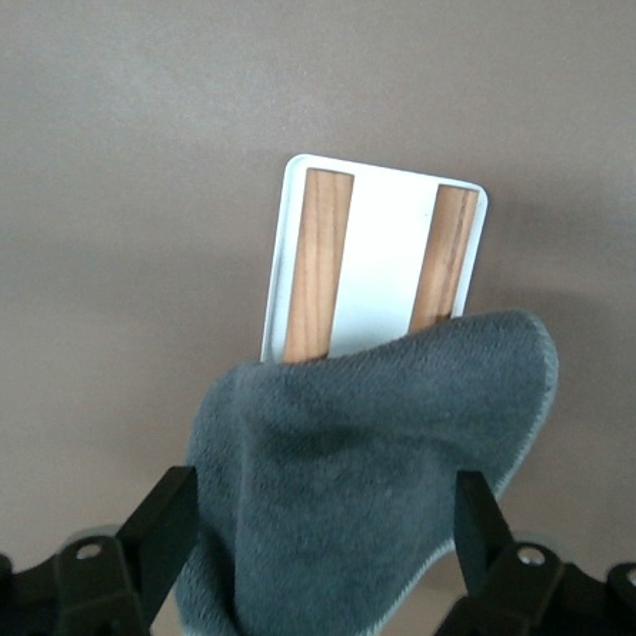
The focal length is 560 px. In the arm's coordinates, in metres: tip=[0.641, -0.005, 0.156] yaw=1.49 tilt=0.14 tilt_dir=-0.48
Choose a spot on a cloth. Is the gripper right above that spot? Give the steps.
Cloth: at (329, 460)
Spot straight below the gripper: (335, 459)
Error right in the image: about -0.002 m
Error up in the image: about 0.000 m
Image right, in the arm's axes = (cos(yaw), sin(yaw)) = (cos(1.49), sin(1.49)) = (0.081, 0.997)
Image up, in the arm's axes = (-sin(yaw), cos(yaw)) = (-0.997, 0.081)
Move = error right * image right + error up * image up = -0.002 * (0.081, 0.997) + 0.000 * (-0.997, 0.081) = (0.000, -0.002) m
Target = tip + move = (0.641, -0.005) + (0.000, -0.002) = (0.641, -0.007) m
Length of the move = sqrt(0.000^2 + (-0.002)^2) = 0.002 m
Lined up (within 0.02 m)? 0.002 < 0.02, so yes
